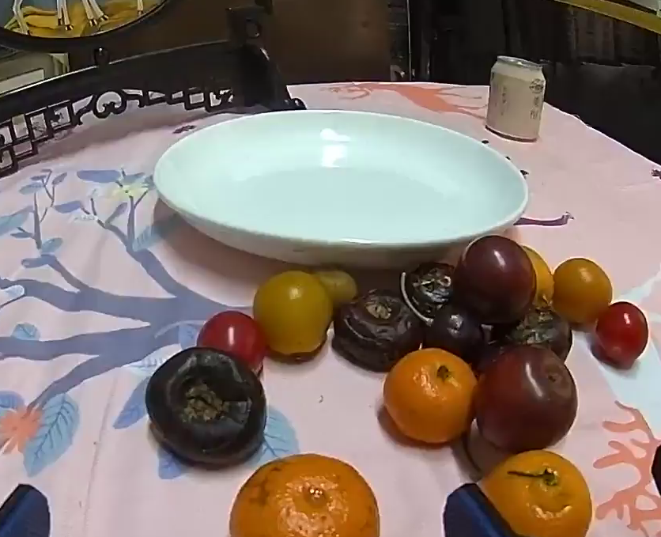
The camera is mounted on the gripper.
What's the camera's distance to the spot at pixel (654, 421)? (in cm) The depth is 19.0 cm.
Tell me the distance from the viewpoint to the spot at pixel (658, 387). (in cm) About 20.9 cm.
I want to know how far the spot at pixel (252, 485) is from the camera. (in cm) Its depth is about 13.0 cm.
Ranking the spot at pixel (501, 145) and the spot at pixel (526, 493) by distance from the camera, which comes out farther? That's the spot at pixel (501, 145).
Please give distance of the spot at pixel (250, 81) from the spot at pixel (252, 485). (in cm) The distance is about 51.3 cm.
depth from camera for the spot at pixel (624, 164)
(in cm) 49.1 cm, roughly.
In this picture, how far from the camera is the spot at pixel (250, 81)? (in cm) The depth is 54.9 cm.
